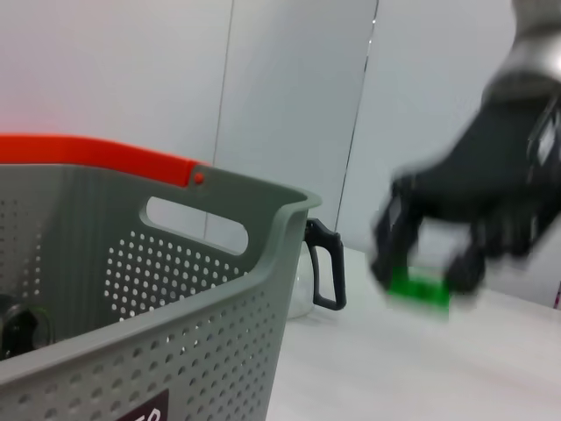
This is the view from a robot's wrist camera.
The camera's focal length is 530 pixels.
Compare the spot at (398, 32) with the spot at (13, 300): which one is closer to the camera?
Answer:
The spot at (13, 300) is in front.
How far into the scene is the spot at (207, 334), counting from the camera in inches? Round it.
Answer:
11 in from the camera.
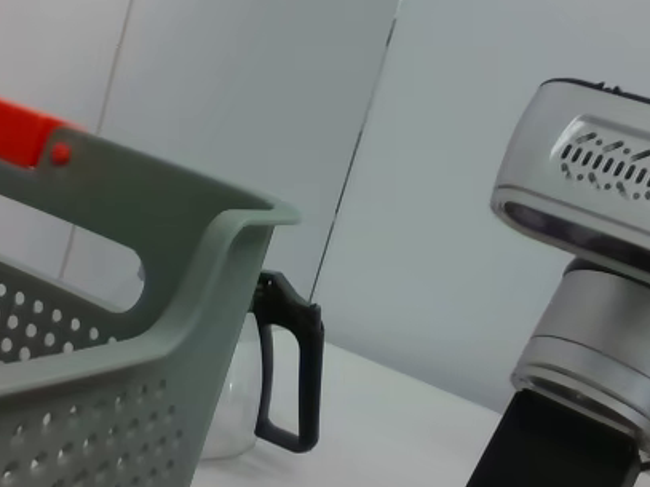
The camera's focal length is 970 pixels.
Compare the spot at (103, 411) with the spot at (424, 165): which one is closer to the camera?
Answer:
The spot at (103, 411) is in front.
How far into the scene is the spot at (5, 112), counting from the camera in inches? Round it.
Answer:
16 in from the camera.
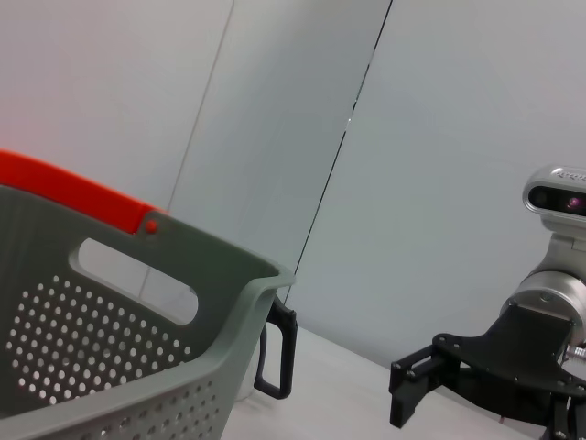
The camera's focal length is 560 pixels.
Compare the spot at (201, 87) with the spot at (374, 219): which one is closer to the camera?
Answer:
The spot at (201, 87) is in front.
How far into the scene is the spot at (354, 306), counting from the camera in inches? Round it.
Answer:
36 in from the camera.
